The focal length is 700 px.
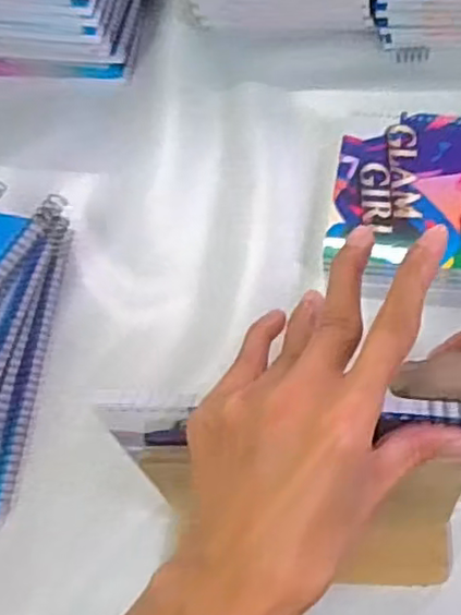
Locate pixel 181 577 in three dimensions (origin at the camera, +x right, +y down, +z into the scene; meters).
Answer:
(-0.017, 0.100, 0.259)

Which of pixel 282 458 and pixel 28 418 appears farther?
pixel 28 418

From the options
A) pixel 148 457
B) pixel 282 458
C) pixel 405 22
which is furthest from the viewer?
pixel 405 22

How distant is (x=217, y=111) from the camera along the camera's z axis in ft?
2.001

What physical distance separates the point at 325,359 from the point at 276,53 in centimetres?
43.6

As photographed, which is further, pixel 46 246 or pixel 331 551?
pixel 46 246

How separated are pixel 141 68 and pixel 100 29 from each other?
0.068 m

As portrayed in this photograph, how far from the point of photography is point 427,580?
1.265ft

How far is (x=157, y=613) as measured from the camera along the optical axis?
0.260m

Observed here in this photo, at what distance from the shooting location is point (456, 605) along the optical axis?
383mm

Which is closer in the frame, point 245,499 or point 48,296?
point 245,499

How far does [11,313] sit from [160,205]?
0.144m

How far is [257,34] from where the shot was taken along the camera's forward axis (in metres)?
0.644

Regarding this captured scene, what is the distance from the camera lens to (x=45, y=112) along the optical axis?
0.655m

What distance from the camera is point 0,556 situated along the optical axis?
1.476 feet

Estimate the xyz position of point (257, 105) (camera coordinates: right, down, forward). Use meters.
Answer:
(0.026, -0.167, 0.606)

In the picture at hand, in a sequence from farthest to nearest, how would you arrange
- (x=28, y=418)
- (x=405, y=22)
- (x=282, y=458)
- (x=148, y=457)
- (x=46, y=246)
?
(x=405, y=22) > (x=46, y=246) > (x=28, y=418) > (x=148, y=457) > (x=282, y=458)

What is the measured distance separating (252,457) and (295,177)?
14.08 inches

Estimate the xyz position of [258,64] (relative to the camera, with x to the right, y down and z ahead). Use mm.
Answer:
(28, -207, 629)

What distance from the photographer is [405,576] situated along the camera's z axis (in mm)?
387

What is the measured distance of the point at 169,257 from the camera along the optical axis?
544mm

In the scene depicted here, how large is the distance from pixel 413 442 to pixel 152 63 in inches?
19.15

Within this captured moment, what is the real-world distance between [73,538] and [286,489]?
23.6 centimetres
